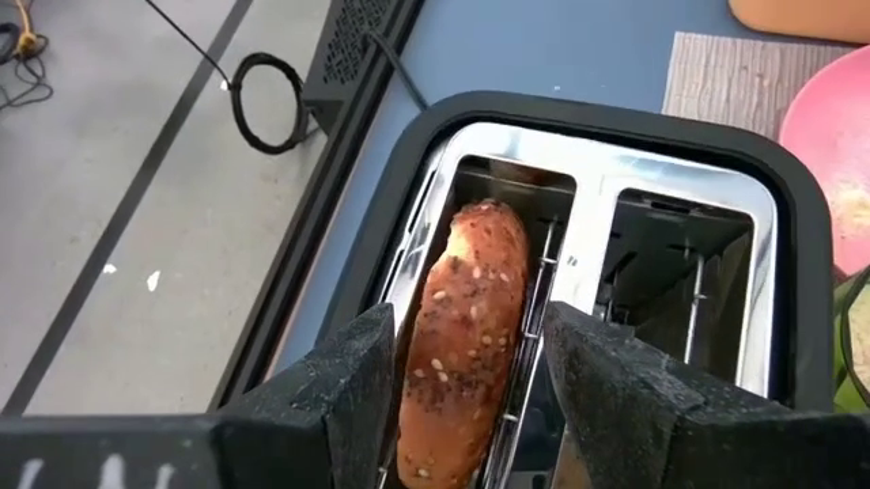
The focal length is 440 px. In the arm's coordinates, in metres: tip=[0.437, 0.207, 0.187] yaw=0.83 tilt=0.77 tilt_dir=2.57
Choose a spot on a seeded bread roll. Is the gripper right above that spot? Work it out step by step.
Seeded bread roll: at (462, 333)
Spot straight below the gripper: (479, 325)
Gap right in the image ≈ -0.004 m
Gap up in the image ≈ -0.003 m
Image right, in the arm's axes = (cos(yaw), sin(yaw)) = (cos(0.83), sin(0.83)) = (0.675, 0.738)
Image up, in the arm's axes = (-sin(yaw), cos(yaw)) = (-0.738, 0.675)
Move = gap right · image right + gap up · image up = -0.004 · (0.675, 0.738) + (-0.003) · (-0.738, 0.675) = (0.000, -0.005) m
Goal = tip + move = (0.437, 0.207) + (0.000, -0.005) = (0.437, 0.202) m
Distance to move = √(0.000² + (-0.005)²) = 0.005 m
Lined up (within 0.02 m)? 0.005 < 0.02, so yes
